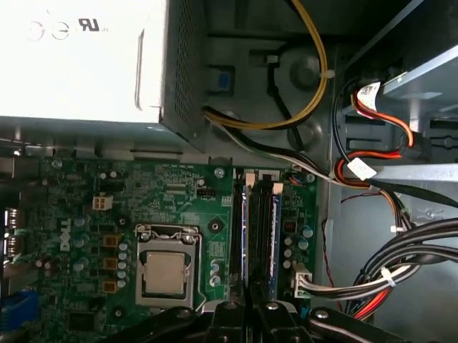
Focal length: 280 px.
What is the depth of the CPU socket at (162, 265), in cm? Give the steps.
True size ≈ 4.8 cm
Edges: (137, 265), (198, 267)
Size in pixels = √((198 - 137)² + (267 - 265)²) = 61 px
Depth = focal length · true size / size in pixels = 280 · 4.8 / 61 = 22.0 cm
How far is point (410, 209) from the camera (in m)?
0.187
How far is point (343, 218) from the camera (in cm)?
24.1
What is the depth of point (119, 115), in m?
0.086
